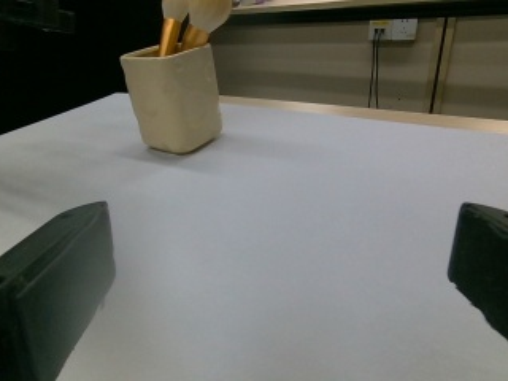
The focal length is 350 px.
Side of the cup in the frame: left.
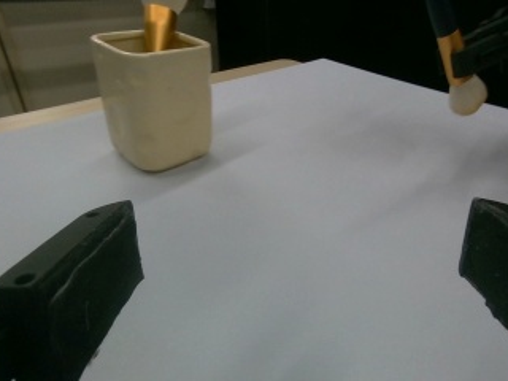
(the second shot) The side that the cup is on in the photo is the left.
